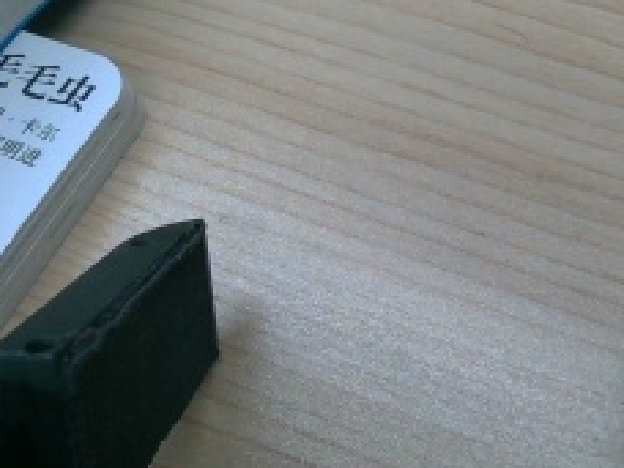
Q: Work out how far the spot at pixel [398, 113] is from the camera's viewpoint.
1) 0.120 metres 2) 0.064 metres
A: 1)
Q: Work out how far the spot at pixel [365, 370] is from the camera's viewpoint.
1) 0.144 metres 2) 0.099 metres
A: 2)
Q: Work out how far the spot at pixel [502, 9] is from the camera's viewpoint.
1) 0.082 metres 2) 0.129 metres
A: 2)
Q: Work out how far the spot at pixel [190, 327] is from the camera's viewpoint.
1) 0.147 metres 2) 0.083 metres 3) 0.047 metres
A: 2)
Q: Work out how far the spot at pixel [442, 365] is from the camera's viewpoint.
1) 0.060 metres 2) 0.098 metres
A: 2)
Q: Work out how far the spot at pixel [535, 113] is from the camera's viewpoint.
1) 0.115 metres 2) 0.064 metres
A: 1)
